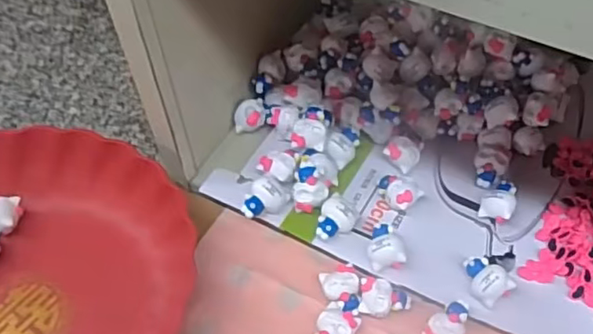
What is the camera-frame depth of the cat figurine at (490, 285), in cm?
41.3
